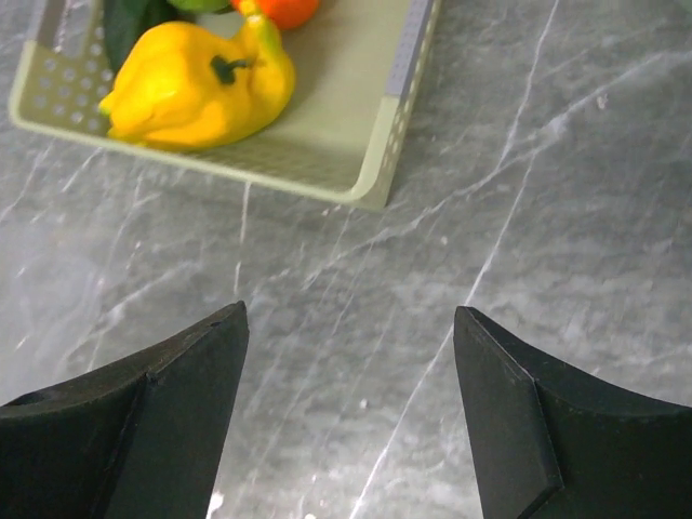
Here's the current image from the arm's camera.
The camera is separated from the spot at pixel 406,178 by 343 mm.
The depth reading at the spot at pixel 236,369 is 143 mm.
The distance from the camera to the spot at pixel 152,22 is 374 mm.
